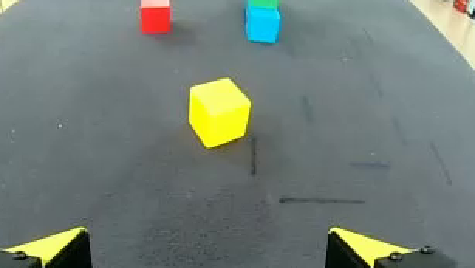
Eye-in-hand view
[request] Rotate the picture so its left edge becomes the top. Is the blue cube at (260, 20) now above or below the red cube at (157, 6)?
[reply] below
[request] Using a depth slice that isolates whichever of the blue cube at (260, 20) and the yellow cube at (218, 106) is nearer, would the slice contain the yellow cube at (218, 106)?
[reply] yes
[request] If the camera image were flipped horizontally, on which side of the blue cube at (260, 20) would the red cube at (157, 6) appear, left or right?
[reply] right
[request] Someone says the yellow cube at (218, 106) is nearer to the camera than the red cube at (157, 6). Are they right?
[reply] yes
